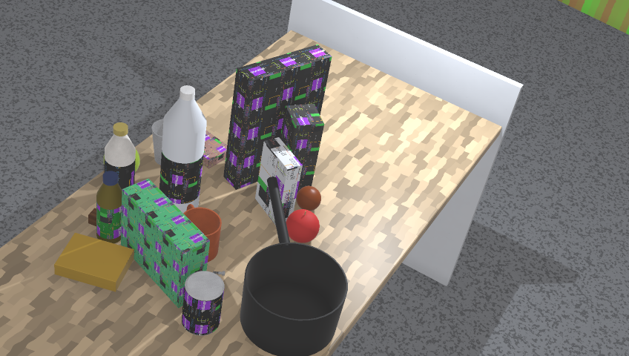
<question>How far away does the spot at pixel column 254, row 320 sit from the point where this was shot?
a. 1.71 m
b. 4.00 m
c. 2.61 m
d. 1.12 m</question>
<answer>a.</answer>
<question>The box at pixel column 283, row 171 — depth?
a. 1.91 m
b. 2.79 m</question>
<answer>a.</answer>
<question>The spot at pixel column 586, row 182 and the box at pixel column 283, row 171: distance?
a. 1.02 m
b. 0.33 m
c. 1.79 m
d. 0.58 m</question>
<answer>c.</answer>
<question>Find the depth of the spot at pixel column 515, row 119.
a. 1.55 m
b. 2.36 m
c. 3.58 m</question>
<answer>c.</answer>
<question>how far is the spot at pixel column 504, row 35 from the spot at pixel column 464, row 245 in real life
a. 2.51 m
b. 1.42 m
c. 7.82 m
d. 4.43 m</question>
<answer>b.</answer>
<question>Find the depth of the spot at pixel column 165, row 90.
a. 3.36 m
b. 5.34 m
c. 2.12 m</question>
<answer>a.</answer>
